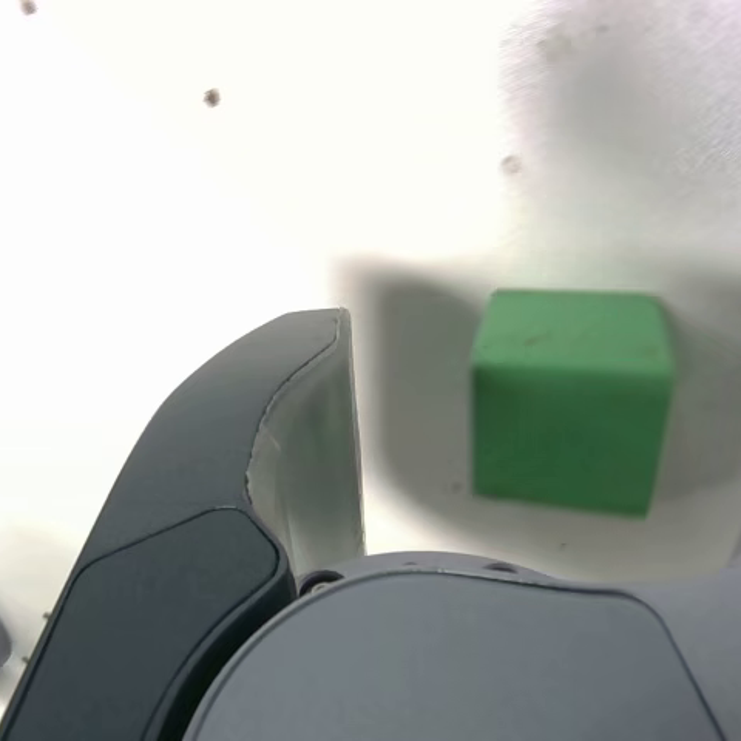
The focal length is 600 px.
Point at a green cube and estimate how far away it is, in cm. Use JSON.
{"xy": [571, 399], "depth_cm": 12.7}
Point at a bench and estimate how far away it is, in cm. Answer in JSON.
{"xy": [87, 184], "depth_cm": 18.6}
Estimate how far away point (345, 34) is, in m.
0.14
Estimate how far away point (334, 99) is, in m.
0.15
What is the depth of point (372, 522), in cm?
21.8
